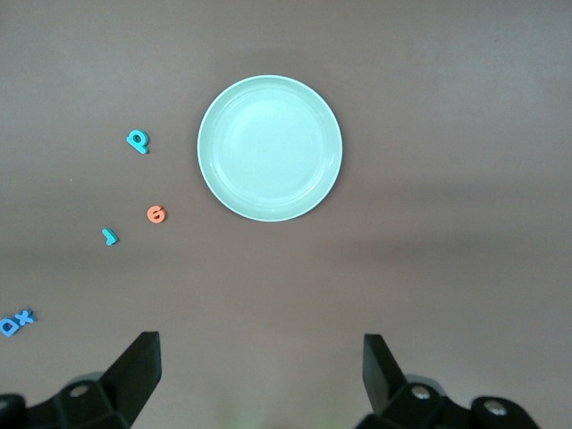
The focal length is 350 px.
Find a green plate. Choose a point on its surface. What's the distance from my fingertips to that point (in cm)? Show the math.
Where the fingertips would meet: pixel (265, 341), depth ≈ 16.4 cm
Green plate: pixel (270, 147), depth ≈ 49.2 cm
Ahead = object depth - fingertip depth = 49.2 - 16.4 = 32.8 cm
Right of the fingertips ≈ -1.5 cm
Down from the fingertips ≈ -15.6 cm
Total distance = sqrt(ahead^2 + right^2 + down^2) = sqrt(32.8^2 + (-1.5)^2 + (-15.6)^2) = 36.4 cm
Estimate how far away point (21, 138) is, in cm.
49.7
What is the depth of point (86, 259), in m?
0.55
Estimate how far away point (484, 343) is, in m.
0.58
